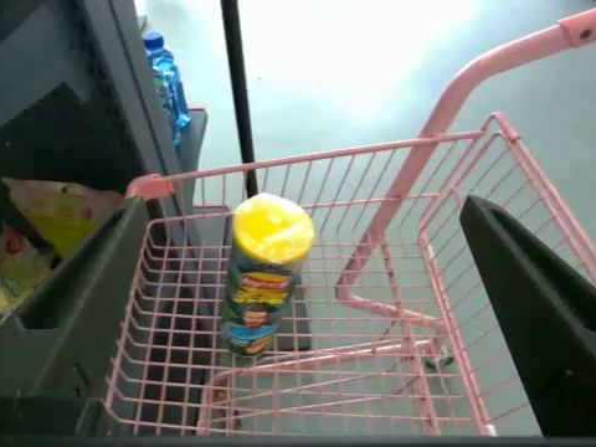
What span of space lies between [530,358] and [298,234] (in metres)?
0.221

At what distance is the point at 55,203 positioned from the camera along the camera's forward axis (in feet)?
1.482

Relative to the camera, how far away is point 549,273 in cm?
9.2

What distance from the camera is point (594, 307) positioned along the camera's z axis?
0.275 ft

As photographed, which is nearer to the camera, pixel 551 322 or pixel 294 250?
pixel 551 322

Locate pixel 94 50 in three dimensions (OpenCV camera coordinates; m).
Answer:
(-0.189, -0.161, 0.364)

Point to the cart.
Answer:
(373, 360)

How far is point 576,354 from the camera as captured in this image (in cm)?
7.6

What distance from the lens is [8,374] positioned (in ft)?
0.206

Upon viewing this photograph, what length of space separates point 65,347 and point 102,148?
428 millimetres

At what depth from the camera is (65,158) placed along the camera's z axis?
0.450 m

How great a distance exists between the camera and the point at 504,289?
0.100 metres

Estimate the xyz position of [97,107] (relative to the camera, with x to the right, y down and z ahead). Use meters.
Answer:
(-0.206, -0.120, 0.404)

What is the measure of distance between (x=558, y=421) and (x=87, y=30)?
0.416 metres

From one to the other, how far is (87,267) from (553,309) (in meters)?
0.097

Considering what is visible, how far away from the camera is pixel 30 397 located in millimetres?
60

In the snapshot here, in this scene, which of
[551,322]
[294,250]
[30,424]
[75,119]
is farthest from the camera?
[75,119]

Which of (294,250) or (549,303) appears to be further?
(294,250)
